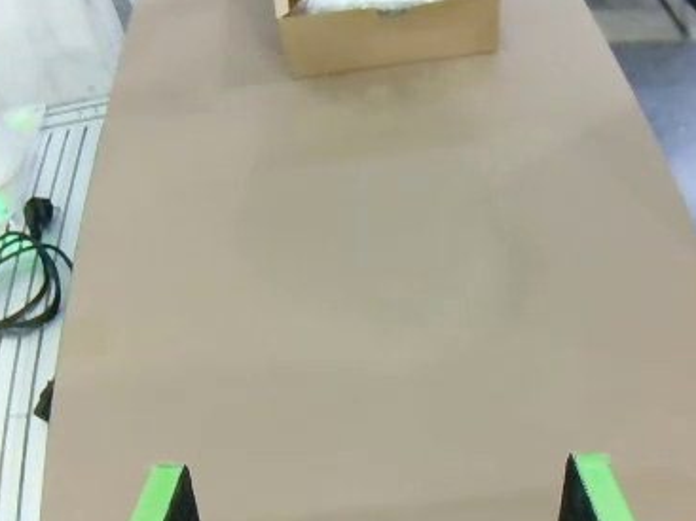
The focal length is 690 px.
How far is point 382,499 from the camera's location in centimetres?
48.7

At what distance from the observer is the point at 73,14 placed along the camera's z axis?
183.8cm

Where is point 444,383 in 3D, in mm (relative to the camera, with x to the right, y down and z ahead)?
(76, 97, 537)

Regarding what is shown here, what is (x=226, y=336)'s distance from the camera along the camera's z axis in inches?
23.05

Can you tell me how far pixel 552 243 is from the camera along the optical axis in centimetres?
60.1

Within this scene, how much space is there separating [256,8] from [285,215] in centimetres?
36.5

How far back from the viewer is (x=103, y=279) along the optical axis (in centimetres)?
63.9

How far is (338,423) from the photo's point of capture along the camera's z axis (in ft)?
1.730

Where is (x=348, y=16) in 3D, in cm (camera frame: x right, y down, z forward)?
(-0.1, -25.9, 70.5)

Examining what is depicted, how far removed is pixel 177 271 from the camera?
0.632 metres

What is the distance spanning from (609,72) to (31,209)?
2.408 ft

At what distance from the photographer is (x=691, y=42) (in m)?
2.186

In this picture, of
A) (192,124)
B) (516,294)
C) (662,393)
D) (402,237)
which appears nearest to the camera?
(662,393)

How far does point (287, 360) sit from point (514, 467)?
202 millimetres

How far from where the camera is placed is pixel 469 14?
2.350ft

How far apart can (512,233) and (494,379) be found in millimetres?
146

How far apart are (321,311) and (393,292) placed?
0.209ft

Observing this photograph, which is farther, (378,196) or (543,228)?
(378,196)

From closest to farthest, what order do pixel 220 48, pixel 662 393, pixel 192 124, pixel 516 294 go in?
pixel 662 393 → pixel 516 294 → pixel 192 124 → pixel 220 48

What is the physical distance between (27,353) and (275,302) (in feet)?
1.189

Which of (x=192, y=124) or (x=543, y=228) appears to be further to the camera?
(x=192, y=124)

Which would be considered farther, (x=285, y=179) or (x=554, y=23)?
(x=554, y=23)

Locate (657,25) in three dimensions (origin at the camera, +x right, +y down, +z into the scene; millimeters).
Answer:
(1117, -865, 2254)
